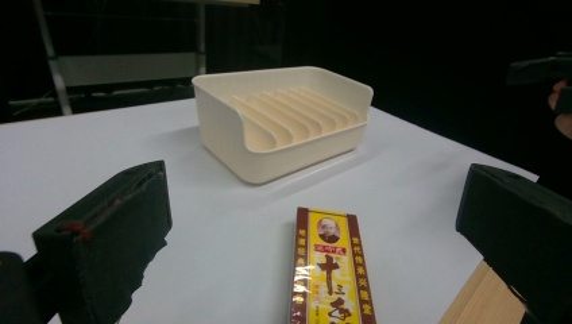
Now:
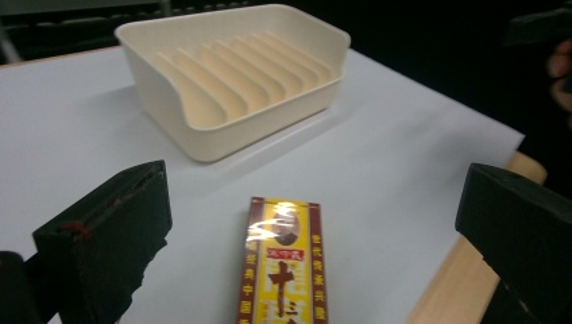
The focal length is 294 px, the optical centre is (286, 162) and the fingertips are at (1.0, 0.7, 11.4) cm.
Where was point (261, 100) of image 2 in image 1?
[302, 134]
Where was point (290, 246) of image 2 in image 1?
[334, 244]
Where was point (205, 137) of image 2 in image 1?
[258, 159]
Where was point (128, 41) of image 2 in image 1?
[201, 86]
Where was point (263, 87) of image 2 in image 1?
[304, 124]
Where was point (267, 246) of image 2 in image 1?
[314, 242]
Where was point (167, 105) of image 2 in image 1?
[229, 133]
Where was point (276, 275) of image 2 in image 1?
[323, 264]
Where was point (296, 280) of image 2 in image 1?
[341, 269]
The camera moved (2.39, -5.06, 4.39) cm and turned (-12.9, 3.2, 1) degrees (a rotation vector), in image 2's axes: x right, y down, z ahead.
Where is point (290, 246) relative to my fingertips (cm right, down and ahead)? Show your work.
In image 1: (334, 244)
Lens distortion: small
Without the rotation = (334, 244) rotated by (12.9, -3.2, -1) degrees = (317, 175)
Parallax in y = 175 − 246 = -71 px
Pixels from centre = 175 − 162 = 13 px
Depth = (focal length × move down − pixels from centre × move ahead) ÷ parallax = (294 × (-5.06) − 13 × 4.39) ÷ (-71) = (-1487.64 − 57.07) ÷ (-71) = -1544.71 ÷ (-71) = 21.8 cm
Right of the camera = (x − centre x) × depth ÷ focal length = (290 − 286) × 21.8 ÷ 294 = 0.3 cm
Down from the camera = (y − centre y) × depth ÷ focal length = (246 − 162) × 21.8 ÷ 294 = 6.2 cm
Offset = (right, down, depth) − fingertips = (0.3, 6.2, 21.8) − (1.0, 0.7, 11.4) = (-0.7, 5.5, 10.4) cm
Between the fingers? no
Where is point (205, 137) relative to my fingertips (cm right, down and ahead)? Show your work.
In image 1: (258, 159)
Lens distortion: small
Without the rotation = (258, 159) rotated by (12.9, -3.2, -1) degrees = (240, 92)
Parallax in y = 92 − 137 = -45 px
Pixels from centre = 92 − 162 = -70 px
Depth = (focal length × move down − pixels from centre × move ahead) ÷ parallax = (294 × (-5.06) − (-70) × 4.39) ÷ (-45) = (-1487.64 − (-307.3)) ÷ (-45) = -1180.34 ÷ (-45) = 26.2 cm
Right of the camera = (x − centre x) × depth ÷ focal length = (205 − 286) × 26.2 ÷ 294 = -7.2 cm
Down from the camera = (y − centre y) × depth ÷ focal length = (137 − 162) × 26.2 ÷ 294 = -2.2 cm
Offset = (right, down, depth) − fingertips = (-7.2, -2.2, 26.2) − (1.0, 0.7, 11.4) = (-8.2, -2.9, 14.8) cm
Between the fingers? no
